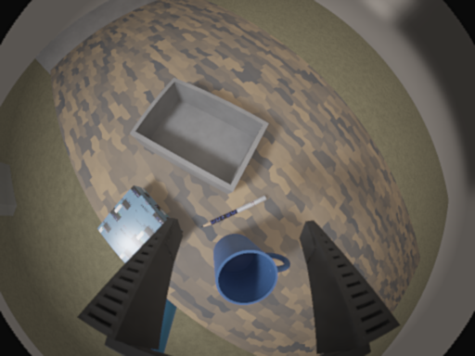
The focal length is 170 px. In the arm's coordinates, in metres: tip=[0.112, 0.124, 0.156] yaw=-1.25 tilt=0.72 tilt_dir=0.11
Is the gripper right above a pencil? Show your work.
Pencil: pixel (236, 211)
Going straight down, the gripper lands at: (220, 213)
Offset right in the image ≈ 0.025 m
Offset up in the image ≈ 0.003 m
Image right, in the arm's axes = (cos(yaw), sin(yaw)) = (cos(-1.25), sin(-1.25)) = (0.315, -0.949)
Image up, in the arm's axes = (-sin(yaw), cos(yaw)) = (0.949, 0.315)
Move = offset right × image right + offset up × image up = 0.025 × (0.315, -0.949) + 0.003 × (0.949, 0.315) = (0.011, -0.023) m
Goal = tip + move = (0.112, 0.124) + (0.011, -0.023) = (0.123, 0.101) m
Distance to move = √(0.011² + (-0.023)²) = 0.025 m
Lined up (within 0.02 m)? 0.025 ≥ 0.02, so no
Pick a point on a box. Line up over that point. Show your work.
Box: pixel (132, 222)
Going straight down, the gripper lands at: (220, 213)
Offset right in the image ≈ -0.144 m
Offset up in the image ≈ -0.021 m
Image right, in the arm's axes = (cos(yaw), sin(yaw)) = (cos(-1.25), sin(-1.25)) = (0.315, -0.949)
Image up, in the arm's axes = (-sin(yaw), cos(yaw)) = (0.949, 0.315)
Move = offset right × image right + offset up × image up = -0.144 × (0.315, -0.949) + (-0.021) × (0.949, 0.315) = (-0.065, 0.130) m
Goal = tip + move = (0.112, 0.124) + (-0.065, 0.130) = (0.047, 0.254) m
Distance to move = √((-0.065)² + 0.130²) = 0.145 m
Lined up before the move (within 0.02 m)? 0.145 ≥ 0.02, so no
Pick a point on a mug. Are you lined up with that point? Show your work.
Mug: pixel (245, 270)
Going straight down, the gripper lands at: (220, 213)
Offset right in the image ≈ 0.043 m
Offset up in the image ≈ -0.104 m
Image right, in the arm's axes = (cos(yaw), sin(yaw)) = (cos(-1.25), sin(-1.25)) = (0.315, -0.949)
Image up, in the arm's axes = (-sin(yaw), cos(yaw)) = (0.949, 0.315)
Move = offset right × image right + offset up × image up = 0.043 × (0.315, -0.949) + (-0.104) × (0.949, 0.315) = (-0.085, -0.074) m
Goal = tip + move = (0.112, 0.124) + (-0.085, -0.074) = (0.027, 0.050) m
Distance to move = √((-0.085)² + (-0.074)²) = 0.113 m
Lined up (within 0.02 m)? 0.113 ≥ 0.02, so no
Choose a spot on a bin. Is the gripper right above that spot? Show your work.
Bin: pixel (200, 133)
Going straight down, the gripper lands at: (220, 213)
Offset right in the image ≈ -0.044 m
Offset up in the image ≈ 0.144 m
Image right, in the arm's axes = (cos(yaw), sin(yaw)) = (cos(-1.25), sin(-1.25)) = (0.315, -0.949)
Image up, in the arm's axes = (-sin(yaw), cos(yaw)) = (0.949, 0.315)
Move = offset right × image right + offset up × image up = -0.044 × (0.315, -0.949) + 0.144 × (0.949, 0.315) = (0.123, 0.087) m
Goal = tip + move = (0.112, 0.124) + (0.123, 0.087) = (0.235, 0.211) m
Distance to move = √(0.123² + 0.087²) = 0.151 m
Lined up (within 0.02 m)? 0.151 ≥ 0.02, so no
